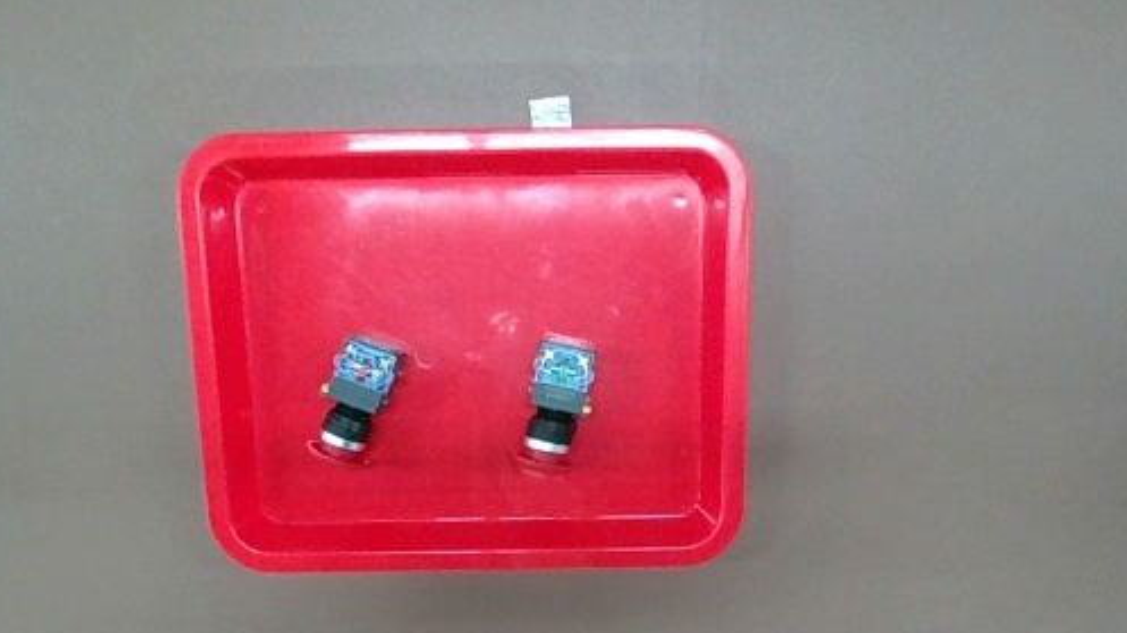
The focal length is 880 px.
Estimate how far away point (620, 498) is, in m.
0.57
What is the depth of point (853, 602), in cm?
58.6
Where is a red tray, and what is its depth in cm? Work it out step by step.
Location: (454, 243)
Edge pixels: (193, 353), (747, 345)
Size in the image = √((747 - 193)² + (353 - 345)²) = 554 px
Physical size ≈ 33.0 cm
Distance = focal length · physical size / size in the image = 880 · 33.0 / 554 = 52.4 cm
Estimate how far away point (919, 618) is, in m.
0.59
